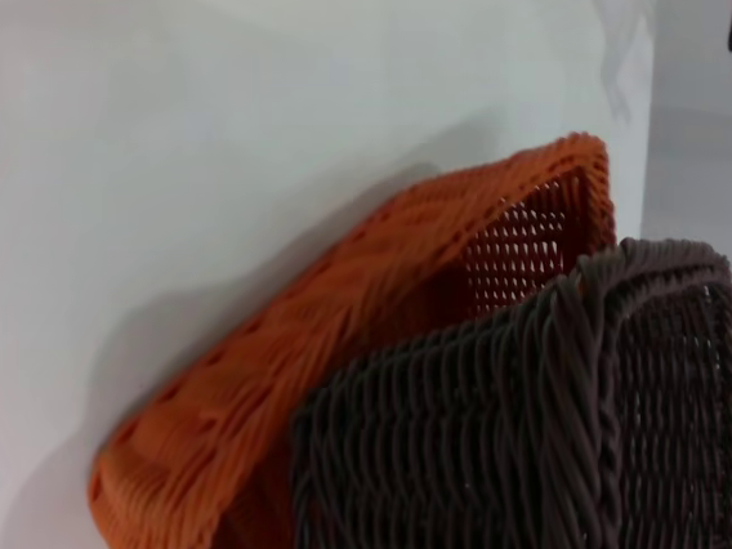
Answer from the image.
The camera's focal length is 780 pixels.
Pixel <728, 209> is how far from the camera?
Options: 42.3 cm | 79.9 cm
79.9 cm
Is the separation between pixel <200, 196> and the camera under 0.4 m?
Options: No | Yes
Yes
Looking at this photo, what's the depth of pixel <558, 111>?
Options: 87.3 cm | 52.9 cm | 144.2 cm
52.9 cm
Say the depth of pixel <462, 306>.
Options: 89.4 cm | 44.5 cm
44.5 cm
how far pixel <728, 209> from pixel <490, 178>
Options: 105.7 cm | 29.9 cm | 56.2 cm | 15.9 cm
56.2 cm
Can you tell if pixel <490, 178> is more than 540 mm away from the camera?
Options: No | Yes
No
